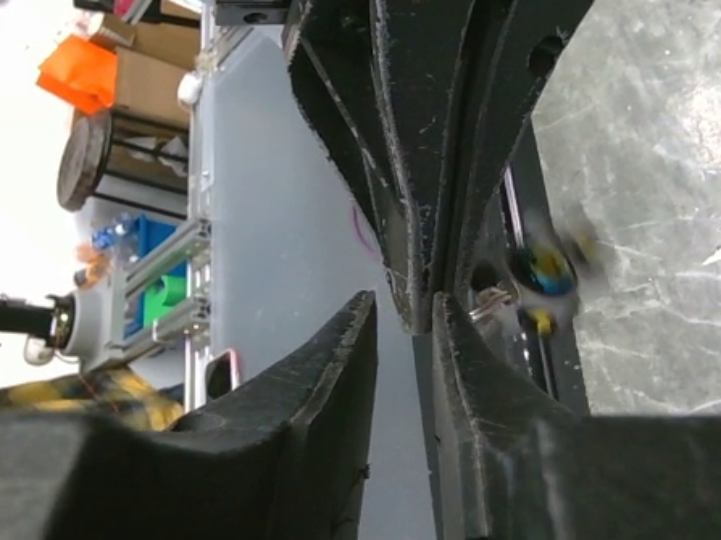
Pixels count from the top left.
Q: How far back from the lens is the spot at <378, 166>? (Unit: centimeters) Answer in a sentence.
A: Looking through the camera, the spot at <378, 166> is about 15.1 cm away.
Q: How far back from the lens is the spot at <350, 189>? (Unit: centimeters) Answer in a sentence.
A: Looking through the camera, the spot at <350, 189> is about 17.1 cm away.
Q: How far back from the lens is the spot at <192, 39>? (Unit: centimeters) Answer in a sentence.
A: Looking through the camera, the spot at <192, 39> is about 239.3 cm away.
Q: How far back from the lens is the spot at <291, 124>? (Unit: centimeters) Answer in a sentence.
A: Looking through the camera, the spot at <291, 124> is about 79.8 cm away.
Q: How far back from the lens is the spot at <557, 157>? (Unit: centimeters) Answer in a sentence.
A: Looking through the camera, the spot at <557, 157> is about 47.2 cm away.
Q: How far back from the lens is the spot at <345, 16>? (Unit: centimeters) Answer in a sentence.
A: Looking through the camera, the spot at <345, 16> is about 13.8 cm away.
